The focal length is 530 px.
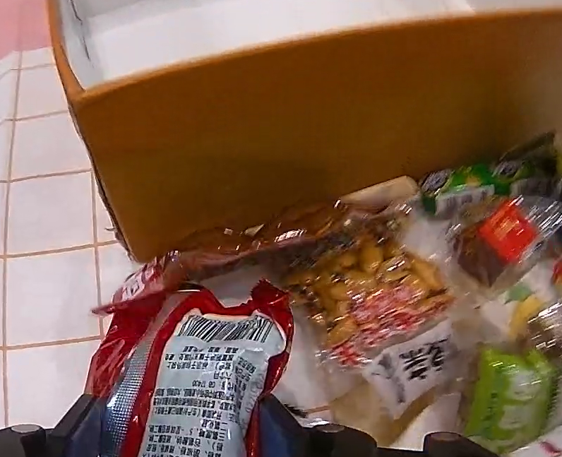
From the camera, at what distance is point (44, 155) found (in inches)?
11.02

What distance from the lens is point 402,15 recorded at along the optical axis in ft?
1.18

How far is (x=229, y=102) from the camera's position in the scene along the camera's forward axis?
0.579 feet

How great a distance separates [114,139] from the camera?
0.559 feet

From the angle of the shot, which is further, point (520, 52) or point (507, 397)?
point (520, 52)

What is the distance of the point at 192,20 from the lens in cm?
34.6

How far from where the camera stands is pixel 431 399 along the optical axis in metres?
0.21

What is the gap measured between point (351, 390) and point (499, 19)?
0.16 metres

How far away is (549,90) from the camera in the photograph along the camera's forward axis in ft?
0.79

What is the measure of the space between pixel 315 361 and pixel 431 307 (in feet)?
0.18

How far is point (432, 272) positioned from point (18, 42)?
0.32m

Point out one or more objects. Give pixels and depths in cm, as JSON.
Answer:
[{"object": "grey label", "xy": [190, 410], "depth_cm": 13.2}]

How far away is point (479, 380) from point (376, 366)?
0.04m

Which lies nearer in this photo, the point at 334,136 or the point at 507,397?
the point at 507,397

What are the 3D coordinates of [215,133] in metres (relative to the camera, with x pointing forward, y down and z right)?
(0.187, -0.034, -0.023)

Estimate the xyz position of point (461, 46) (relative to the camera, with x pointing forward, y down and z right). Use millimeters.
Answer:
(191, -72, 73)

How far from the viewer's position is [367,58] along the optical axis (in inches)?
7.15
